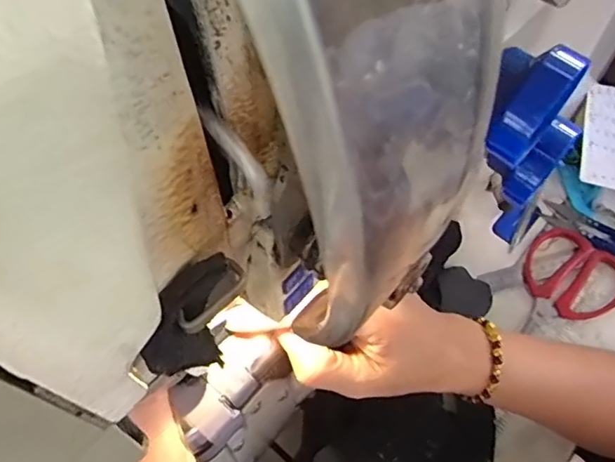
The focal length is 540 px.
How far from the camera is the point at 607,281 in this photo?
476mm

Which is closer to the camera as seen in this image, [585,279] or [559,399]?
[559,399]

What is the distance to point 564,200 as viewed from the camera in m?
0.529

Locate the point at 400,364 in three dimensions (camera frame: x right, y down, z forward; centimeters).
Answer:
(4.7, 6.6, 26.7)

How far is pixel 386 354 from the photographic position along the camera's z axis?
260 mm

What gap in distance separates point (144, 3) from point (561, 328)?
467mm

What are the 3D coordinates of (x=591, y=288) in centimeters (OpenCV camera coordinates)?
(25.9, 5.3, 47.7)

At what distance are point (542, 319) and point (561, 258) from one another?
0.225 feet

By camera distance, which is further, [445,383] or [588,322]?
[588,322]

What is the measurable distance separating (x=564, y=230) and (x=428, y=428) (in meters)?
0.250

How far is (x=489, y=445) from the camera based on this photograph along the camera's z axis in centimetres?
39.3

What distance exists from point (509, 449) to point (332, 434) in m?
0.150

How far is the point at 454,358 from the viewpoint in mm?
301

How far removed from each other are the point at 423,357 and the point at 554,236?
291 mm

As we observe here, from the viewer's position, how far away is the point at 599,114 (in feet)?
1.586

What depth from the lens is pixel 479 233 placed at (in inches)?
19.74

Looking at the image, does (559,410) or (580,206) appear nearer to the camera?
(559,410)

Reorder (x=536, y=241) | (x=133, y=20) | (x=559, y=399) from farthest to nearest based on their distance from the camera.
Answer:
(x=536, y=241)
(x=559, y=399)
(x=133, y=20)

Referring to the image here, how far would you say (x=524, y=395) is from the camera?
13.32 inches

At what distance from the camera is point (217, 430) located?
25.5 cm

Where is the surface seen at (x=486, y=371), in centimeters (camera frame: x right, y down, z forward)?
(10.5, 8.2, 31.0)

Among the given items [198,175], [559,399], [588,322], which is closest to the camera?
[198,175]

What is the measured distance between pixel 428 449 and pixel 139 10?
364 mm
